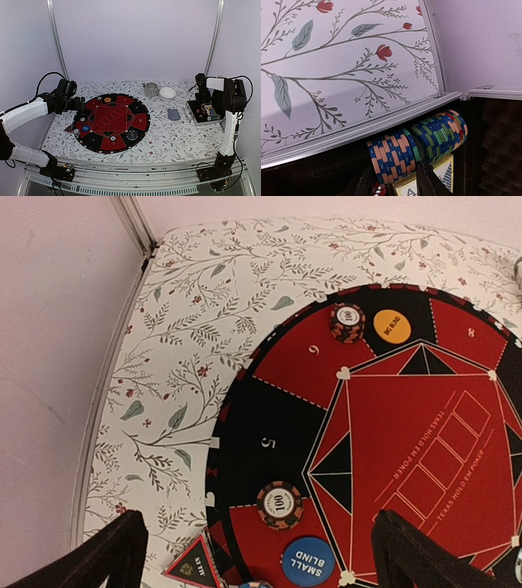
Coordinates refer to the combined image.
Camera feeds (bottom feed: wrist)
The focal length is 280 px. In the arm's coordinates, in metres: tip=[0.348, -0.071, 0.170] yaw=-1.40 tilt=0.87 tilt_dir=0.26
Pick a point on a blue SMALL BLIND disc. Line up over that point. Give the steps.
Blue SMALL BLIND disc: at (308, 560)
Where the gripper would land: (277, 515)
Offset right in the image: about 0.028 m
Offset up in the image: about -0.044 m
Image right, in the arm's axes = (cos(yaw), sin(yaw)) = (cos(-1.40), sin(-1.40)) = (0.170, -0.985)
Image up, in the arm's axes = (-sin(yaw), cos(yaw)) = (0.985, 0.170)
Move = offset right * image right + offset up * image up = 0.028 * (0.170, -0.985) + (-0.044) * (0.985, 0.170) = (-0.039, -0.035) m
Goal = tip + move = (0.348, -0.071) + (-0.039, -0.035) = (0.309, -0.106) m
Distance to move = sqrt((-0.039)^2 + (-0.035)^2) = 0.052 m
Lined up before the move (within 0.02 m)? 0.052 >= 0.02, so no
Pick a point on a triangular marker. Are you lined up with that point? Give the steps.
Triangular marker: at (194, 568)
Where the gripper would land: (277, 515)
Offset right in the image: about -0.078 m
Offset up in the image: about -0.056 m
Image right, in the arm's axes = (cos(yaw), sin(yaw)) = (cos(-1.40), sin(-1.40)) = (0.170, -0.985)
Image up, in the arm's axes = (-sin(yaw), cos(yaw)) = (0.985, 0.170)
Move = offset right * image right + offset up * image up = -0.078 * (0.170, -0.985) + (-0.056) * (0.985, 0.170) = (-0.068, 0.067) m
Goal = tip + move = (0.348, -0.071) + (-0.068, 0.067) = (0.280, -0.004) m
Distance to move = sqrt((-0.068)^2 + 0.067^2) = 0.095 m
Lined up (within 0.02 m)? 0.095 >= 0.02, so no
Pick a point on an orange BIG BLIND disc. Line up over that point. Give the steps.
Orange BIG BLIND disc: at (392, 326)
Where the gripper would land: (277, 515)
Offset right in the image: about 0.145 m
Offset up in the image: about 0.200 m
Image right, in the arm's axes = (cos(yaw), sin(yaw)) = (cos(-1.40), sin(-1.40)) = (0.170, -0.985)
Image up, in the arm's axes = (-sin(yaw), cos(yaw)) = (0.985, 0.170)
Move = offset right * image right + offset up * image up = 0.145 * (0.170, -0.985) + 0.200 * (0.985, 0.170) = (0.222, -0.109) m
Goal = tip + move = (0.348, -0.071) + (0.222, -0.109) = (0.570, -0.180) m
Distance to move = sqrt(0.222^2 + (-0.109)^2) = 0.247 m
Lined up before the move (within 0.02 m)? 0.247 >= 0.02, so no
